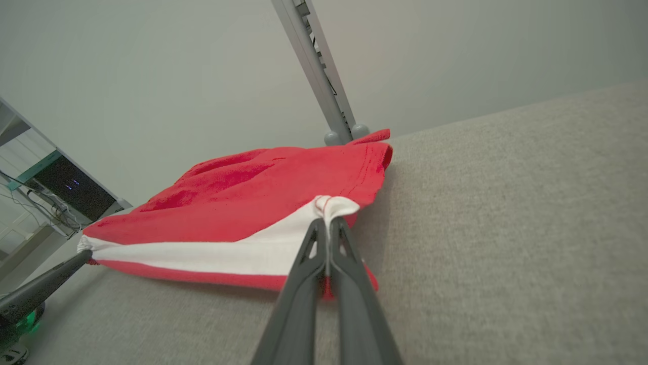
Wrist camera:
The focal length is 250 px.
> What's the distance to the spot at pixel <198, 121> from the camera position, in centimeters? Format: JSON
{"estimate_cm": 70.6}
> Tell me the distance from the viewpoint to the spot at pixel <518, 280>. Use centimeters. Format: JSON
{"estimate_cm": 10.2}
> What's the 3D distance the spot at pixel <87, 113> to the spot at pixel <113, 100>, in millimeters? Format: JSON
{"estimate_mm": 138}
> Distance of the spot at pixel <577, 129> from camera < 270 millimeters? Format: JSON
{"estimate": true}
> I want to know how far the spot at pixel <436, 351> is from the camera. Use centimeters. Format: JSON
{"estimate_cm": 9.7}
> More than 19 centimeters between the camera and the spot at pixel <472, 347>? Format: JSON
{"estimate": false}
